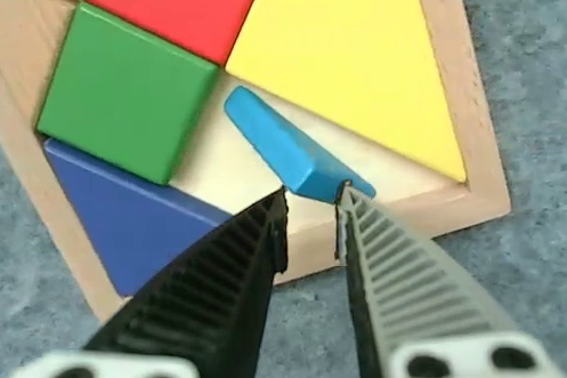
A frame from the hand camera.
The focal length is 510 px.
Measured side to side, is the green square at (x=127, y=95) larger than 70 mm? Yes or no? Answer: No
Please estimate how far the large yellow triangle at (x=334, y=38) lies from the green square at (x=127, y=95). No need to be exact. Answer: 53 mm
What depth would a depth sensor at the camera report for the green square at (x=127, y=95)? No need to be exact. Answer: 127 mm
